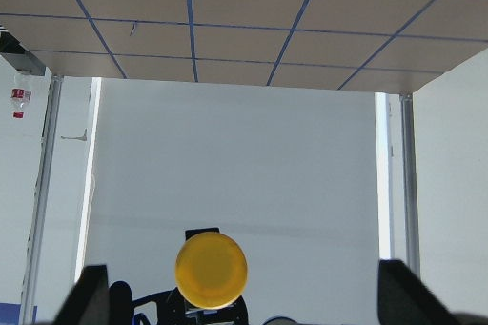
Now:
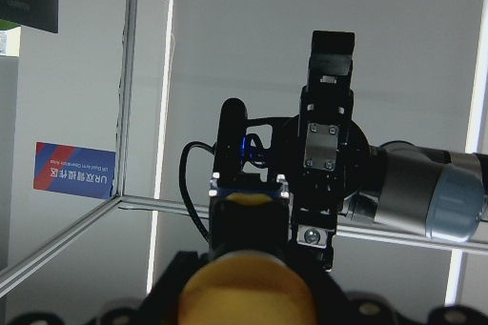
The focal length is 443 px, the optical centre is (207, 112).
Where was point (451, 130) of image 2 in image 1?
[364, 264]
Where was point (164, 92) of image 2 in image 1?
[81, 236]
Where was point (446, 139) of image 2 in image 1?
[361, 274]
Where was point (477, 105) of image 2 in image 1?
[384, 239]
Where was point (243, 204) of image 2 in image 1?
out of view
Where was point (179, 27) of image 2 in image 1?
[100, 167]
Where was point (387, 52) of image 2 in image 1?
[299, 190]
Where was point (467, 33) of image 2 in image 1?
[366, 172]
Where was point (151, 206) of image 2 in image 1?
out of view
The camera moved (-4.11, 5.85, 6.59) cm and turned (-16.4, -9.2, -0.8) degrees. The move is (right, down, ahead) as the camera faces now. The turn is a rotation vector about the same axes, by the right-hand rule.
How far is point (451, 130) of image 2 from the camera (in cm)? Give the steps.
Same point in image 1: (364, 264)
Lens distortion: small
Corrected for the turn = (364, 264) rotated by (16.4, 9.2, 0.8) degrees = (437, 140)
Shift in x = 437 - 451 = -14 px
Pixels from centre = 437 - 207 = 230 px
Depth = (focal length × move right - pixels from centre × move ahead) / shift = (443 × (-4.11) - 230 × 6.59) / (-14) = (-1820.73 - 1515.7) / (-14) = -3336.43 / (-14) = 238.3 cm
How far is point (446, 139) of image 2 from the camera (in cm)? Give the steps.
Same point in image 1: (361, 274)
Lens distortion: small
Corrected for the turn = (361, 274) rotated by (16.4, 9.2, 0.8) degrees = (432, 149)
Shift in x = 432 - 446 = -14 px
Pixels from centre = 432 - 207 = 225 px
Depth = (focal length × move right - pixels from centre × move ahead) / shift = (443 × (-4.11) - 225 × 6.59) / (-14) = (-1820.73 - 1482.75) / (-14) = -3303.48 / (-14) = 236.0 cm
